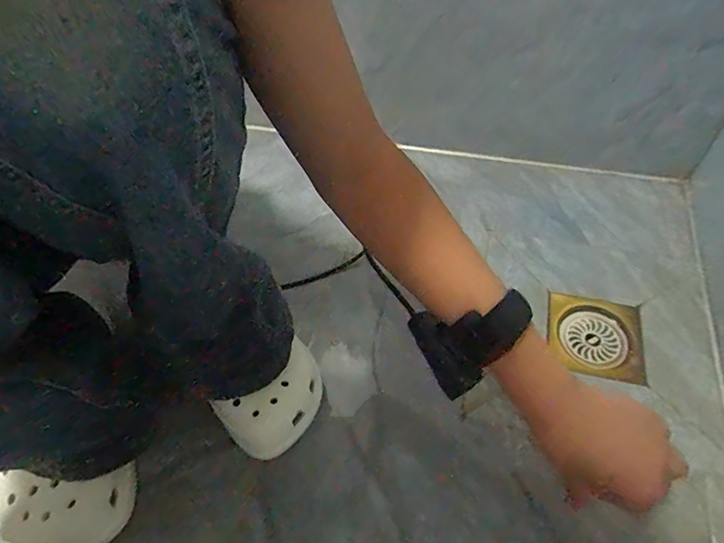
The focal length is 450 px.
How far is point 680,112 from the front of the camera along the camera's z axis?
551 mm

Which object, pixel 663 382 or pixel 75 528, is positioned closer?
pixel 75 528

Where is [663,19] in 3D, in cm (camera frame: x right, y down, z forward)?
(30.9, -25.9, 46.7)

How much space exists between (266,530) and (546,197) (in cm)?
52.5

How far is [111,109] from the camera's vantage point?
189mm

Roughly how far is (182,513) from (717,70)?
0.694 metres

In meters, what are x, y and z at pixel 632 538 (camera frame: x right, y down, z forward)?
(0.233, 0.230, 0.393)

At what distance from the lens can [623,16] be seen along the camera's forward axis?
0.492 meters

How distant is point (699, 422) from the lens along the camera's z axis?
452 millimetres

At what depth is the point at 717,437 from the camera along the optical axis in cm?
44.0

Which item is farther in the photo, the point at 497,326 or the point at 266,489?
the point at 266,489

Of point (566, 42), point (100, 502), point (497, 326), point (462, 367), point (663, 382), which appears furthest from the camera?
point (566, 42)

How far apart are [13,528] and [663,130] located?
31.65 inches

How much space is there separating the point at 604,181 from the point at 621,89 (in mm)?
124

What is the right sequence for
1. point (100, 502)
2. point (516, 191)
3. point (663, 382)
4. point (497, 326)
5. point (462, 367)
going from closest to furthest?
point (497, 326), point (462, 367), point (100, 502), point (663, 382), point (516, 191)

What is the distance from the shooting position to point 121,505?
399 mm

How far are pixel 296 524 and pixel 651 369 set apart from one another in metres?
0.405

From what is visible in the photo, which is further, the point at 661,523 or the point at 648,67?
the point at 648,67

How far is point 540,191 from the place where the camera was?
636mm

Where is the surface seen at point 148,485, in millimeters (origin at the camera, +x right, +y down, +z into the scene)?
(-196, 197, 418)

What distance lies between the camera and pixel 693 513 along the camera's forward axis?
402 mm

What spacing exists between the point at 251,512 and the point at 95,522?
12.7 cm

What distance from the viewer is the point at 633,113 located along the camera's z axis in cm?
59.0
